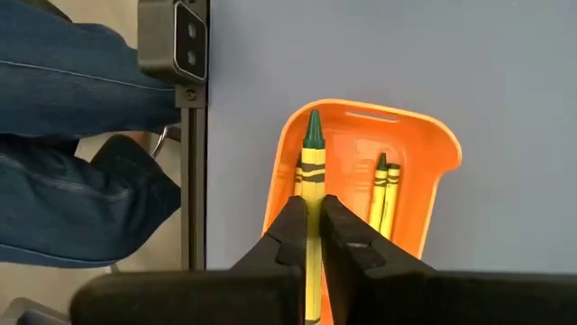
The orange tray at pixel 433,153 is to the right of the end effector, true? yes
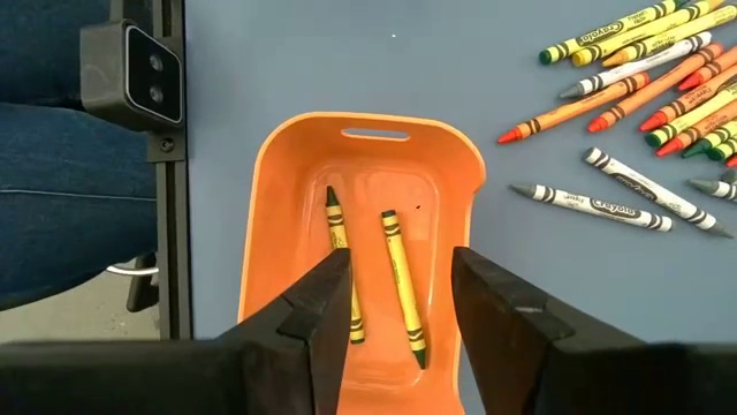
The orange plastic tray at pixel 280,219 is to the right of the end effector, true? no
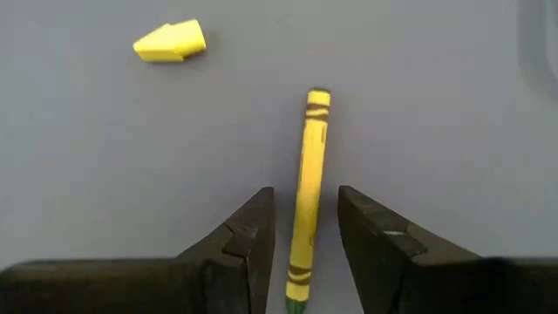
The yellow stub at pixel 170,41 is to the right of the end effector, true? no
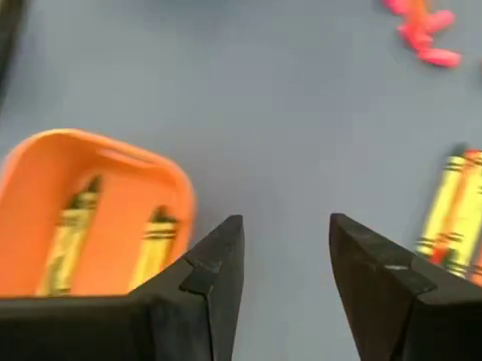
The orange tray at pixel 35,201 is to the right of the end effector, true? no
